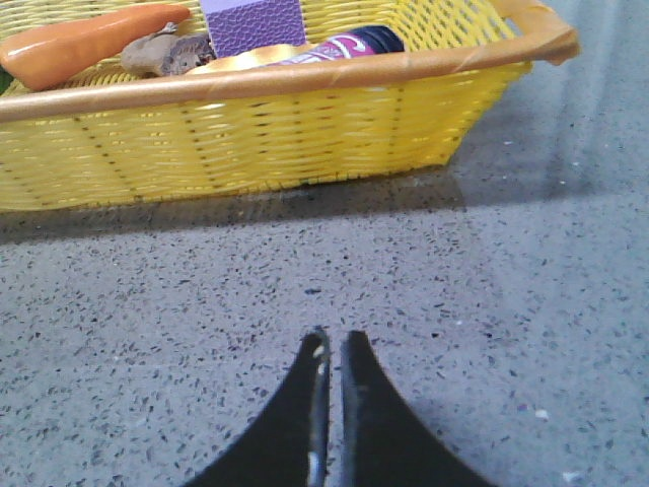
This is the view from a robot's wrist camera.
Could you estimate how far the dark bottle @ (350, 46) is from the camera?
9.5in.
depth from camera for the yellow basket @ (254, 132)
7.9in.
how much farther is point (57, 84) compared to point (474, 153)
4.9in.
What distance is point (503, 409) from the camera at?
5.9in.
